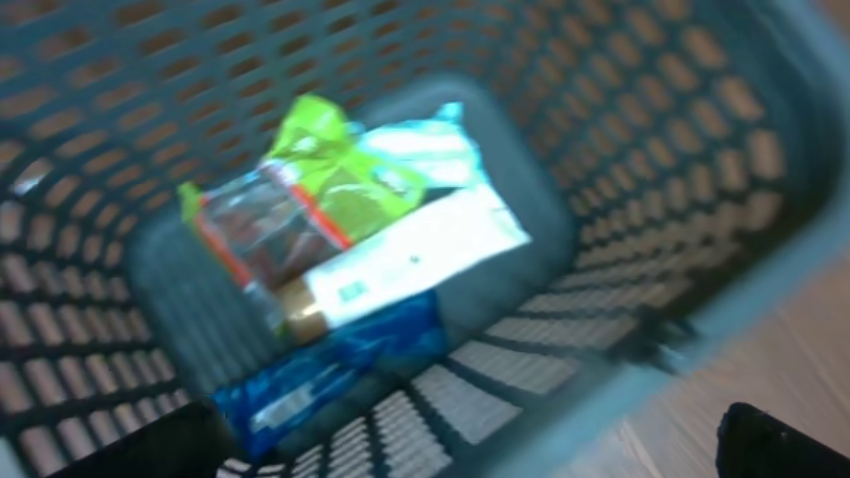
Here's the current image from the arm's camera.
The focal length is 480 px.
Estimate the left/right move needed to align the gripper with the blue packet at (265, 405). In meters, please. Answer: left 0.146 meters
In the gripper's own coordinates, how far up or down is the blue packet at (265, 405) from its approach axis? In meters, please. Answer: down 0.181 meters
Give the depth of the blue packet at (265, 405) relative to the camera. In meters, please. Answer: about 0.354 meters
